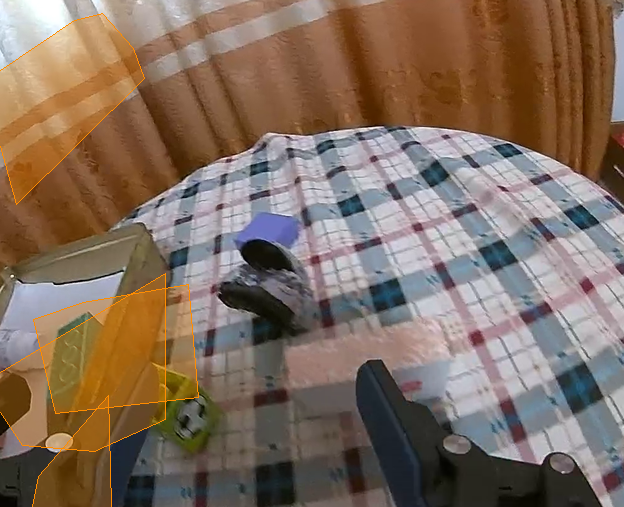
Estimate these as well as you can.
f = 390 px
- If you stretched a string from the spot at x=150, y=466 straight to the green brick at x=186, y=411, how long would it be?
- approximately 54 millimetres
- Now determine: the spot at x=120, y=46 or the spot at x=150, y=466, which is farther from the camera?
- the spot at x=120, y=46
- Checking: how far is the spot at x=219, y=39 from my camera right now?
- approximately 496 millimetres
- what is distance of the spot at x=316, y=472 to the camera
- approximately 171 millimetres
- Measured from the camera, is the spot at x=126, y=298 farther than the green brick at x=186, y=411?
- yep
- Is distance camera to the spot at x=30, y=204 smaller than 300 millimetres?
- nope
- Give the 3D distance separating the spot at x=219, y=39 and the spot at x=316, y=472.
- approximately 552 millimetres
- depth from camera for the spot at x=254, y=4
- approximately 476 millimetres
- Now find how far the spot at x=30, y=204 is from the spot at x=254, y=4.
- approximately 564 millimetres
